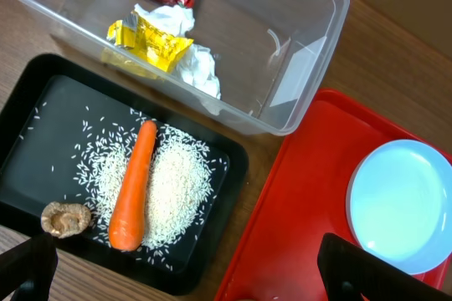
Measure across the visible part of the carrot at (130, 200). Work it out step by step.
Actual size ≈ 14.0 cm
Opposite edges: (123, 249), (141, 126)
Apparent size = sqrt((141 - 123)^2 + (249 - 126)^2) = 124 px
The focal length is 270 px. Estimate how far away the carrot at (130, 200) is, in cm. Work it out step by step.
Distance = focal length * actual size / apparent size = 270 * 14.0 / 124 = 30.5 cm
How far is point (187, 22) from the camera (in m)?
0.31
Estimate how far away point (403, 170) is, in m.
0.40
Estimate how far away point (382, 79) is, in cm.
40.7
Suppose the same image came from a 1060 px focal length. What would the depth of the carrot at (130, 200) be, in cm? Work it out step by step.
Distance = focal length * actual size / apparent size = 1060 * 14.0 / 124 = 119.7 cm
